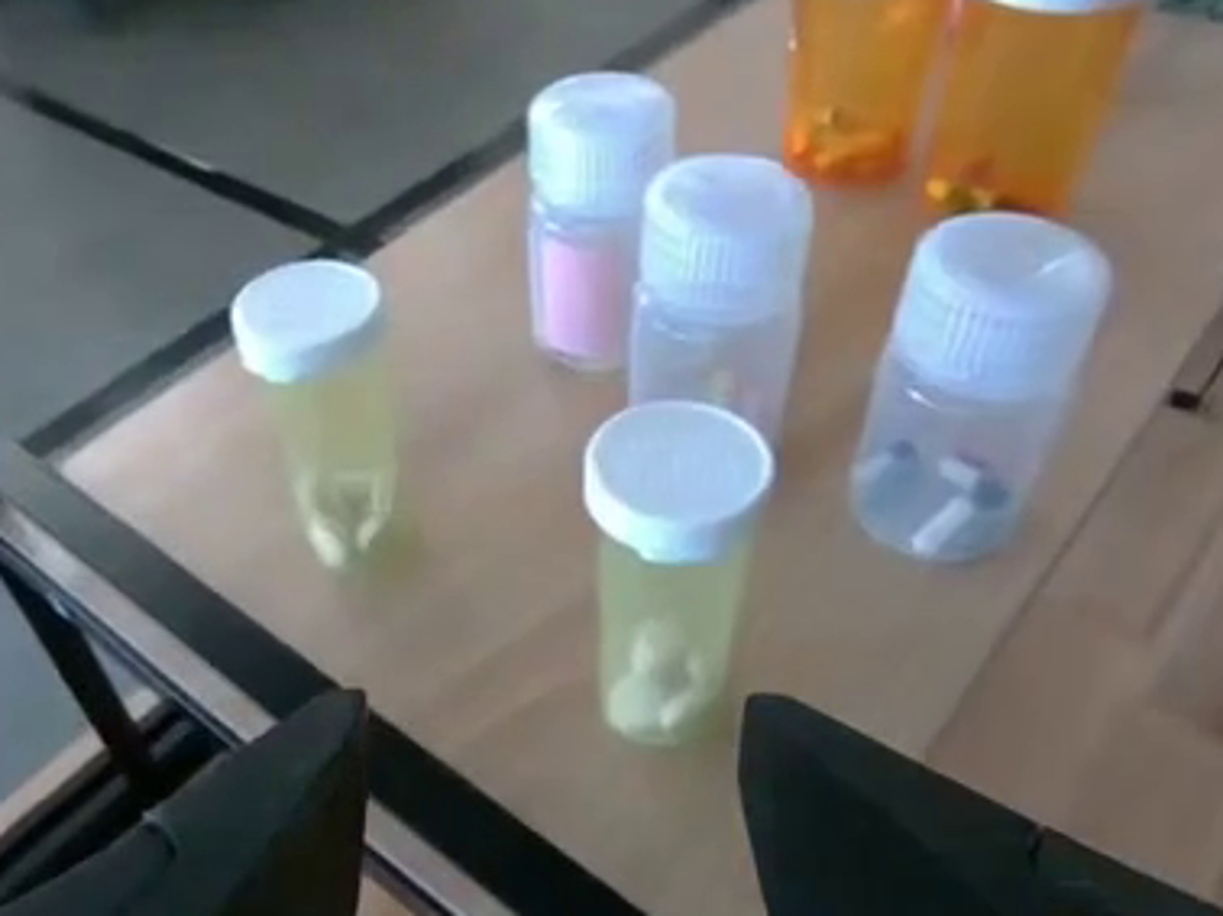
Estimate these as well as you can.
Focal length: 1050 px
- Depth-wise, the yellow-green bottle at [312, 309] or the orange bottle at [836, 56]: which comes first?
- The yellow-green bottle
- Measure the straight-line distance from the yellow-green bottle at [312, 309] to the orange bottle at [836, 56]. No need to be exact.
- About 0.19 m
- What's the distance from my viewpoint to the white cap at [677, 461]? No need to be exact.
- About 0.15 m
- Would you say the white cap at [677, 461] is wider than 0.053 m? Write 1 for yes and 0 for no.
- 0
